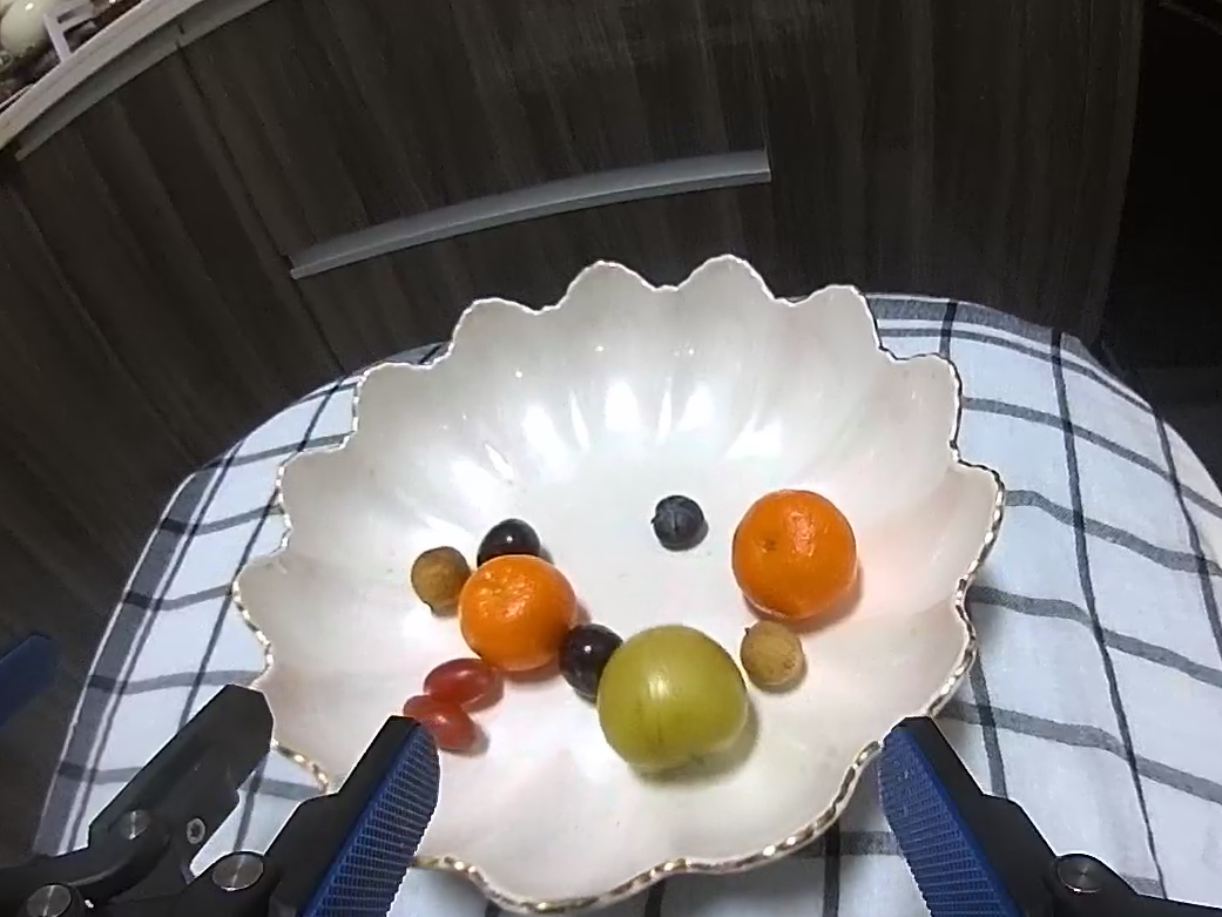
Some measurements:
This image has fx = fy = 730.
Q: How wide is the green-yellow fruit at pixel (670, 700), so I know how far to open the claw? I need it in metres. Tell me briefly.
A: That'd be about 0.047 metres.
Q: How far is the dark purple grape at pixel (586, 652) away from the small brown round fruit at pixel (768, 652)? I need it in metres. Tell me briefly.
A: It comes to 0.063 metres.
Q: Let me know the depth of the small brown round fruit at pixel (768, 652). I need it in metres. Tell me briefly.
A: 0.241 metres, roughly.
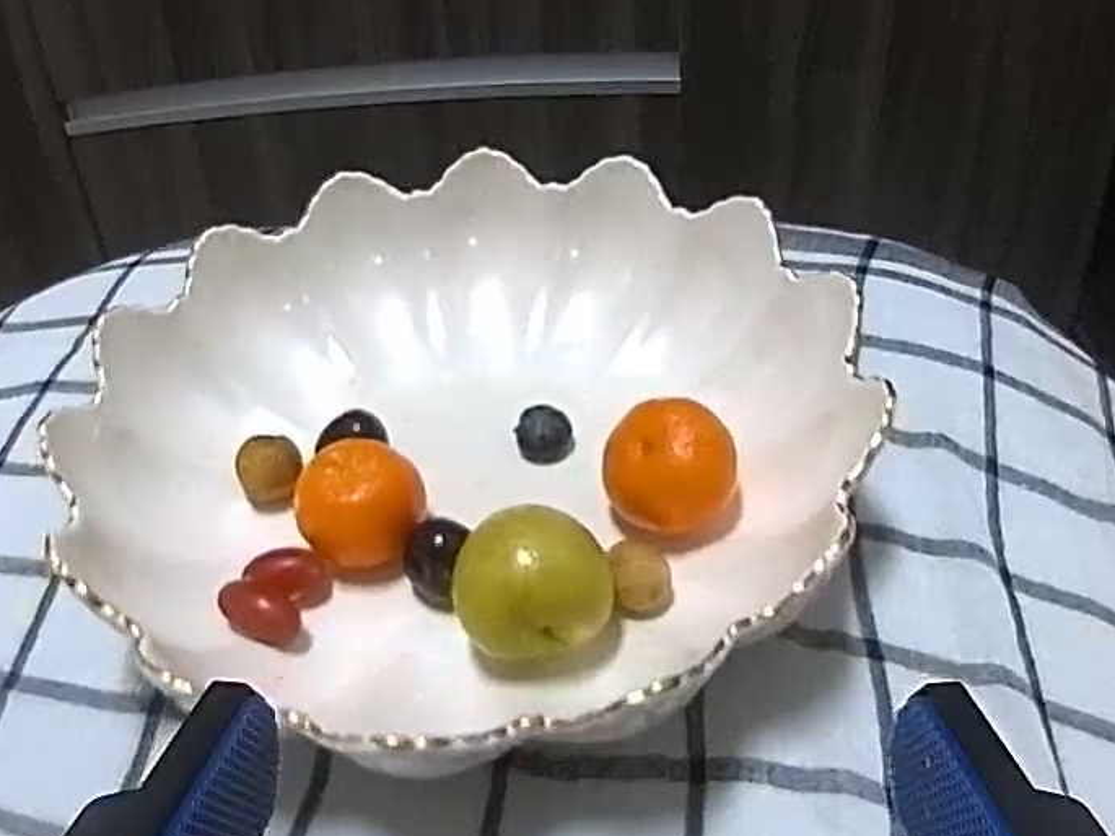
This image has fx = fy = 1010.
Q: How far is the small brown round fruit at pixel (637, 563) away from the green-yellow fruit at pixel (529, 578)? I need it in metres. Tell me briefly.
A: It comes to 0.043 metres.
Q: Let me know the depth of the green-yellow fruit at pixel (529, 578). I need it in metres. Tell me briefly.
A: 0.281 metres, roughly.
